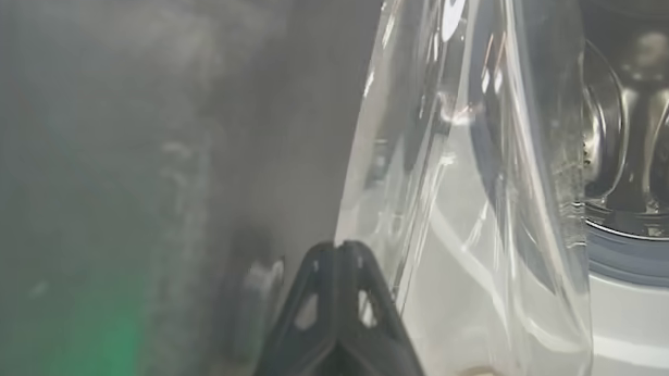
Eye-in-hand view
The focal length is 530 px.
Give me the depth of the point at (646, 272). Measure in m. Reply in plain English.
Depth: 0.492 meters.
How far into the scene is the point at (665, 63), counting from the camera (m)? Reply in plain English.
I'd say 0.713 meters.
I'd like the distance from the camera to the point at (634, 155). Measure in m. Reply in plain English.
It's roughly 0.771 meters from the lens.
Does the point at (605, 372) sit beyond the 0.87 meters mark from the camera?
No.
